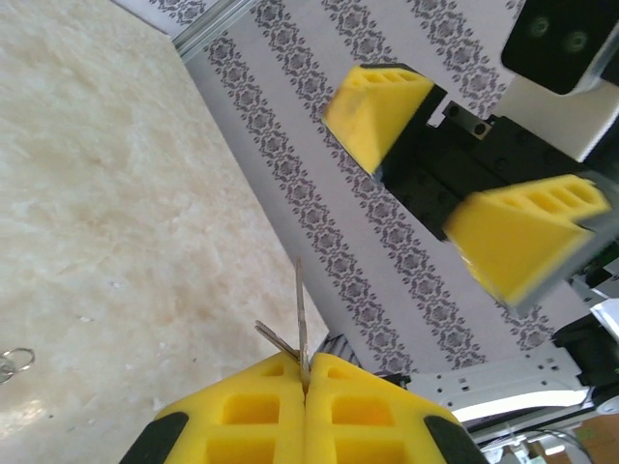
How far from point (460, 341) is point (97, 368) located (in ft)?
2.202

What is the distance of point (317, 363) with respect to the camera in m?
0.084

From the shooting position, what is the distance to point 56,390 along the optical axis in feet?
0.879

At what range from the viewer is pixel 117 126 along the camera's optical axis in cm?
48.9

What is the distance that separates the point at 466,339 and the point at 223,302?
20.23 inches

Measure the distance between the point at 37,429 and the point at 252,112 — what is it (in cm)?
71.0

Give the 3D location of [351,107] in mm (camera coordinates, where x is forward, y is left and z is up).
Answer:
(174, -22, 58)

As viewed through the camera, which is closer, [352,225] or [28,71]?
[28,71]

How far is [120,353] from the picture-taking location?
32.8cm

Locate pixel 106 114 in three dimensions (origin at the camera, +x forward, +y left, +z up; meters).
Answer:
(0.480, 0.250, 0.154)

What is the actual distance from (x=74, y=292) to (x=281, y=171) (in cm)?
56.1

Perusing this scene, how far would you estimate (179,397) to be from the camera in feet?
1.178

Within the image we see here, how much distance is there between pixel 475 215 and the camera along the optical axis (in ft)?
0.395

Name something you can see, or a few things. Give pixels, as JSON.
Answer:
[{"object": "key", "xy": [299, 308]}]

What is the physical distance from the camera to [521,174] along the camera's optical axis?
7.01 inches

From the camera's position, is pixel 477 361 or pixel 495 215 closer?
pixel 495 215

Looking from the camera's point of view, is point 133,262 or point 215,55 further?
point 215,55

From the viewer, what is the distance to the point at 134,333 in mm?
351
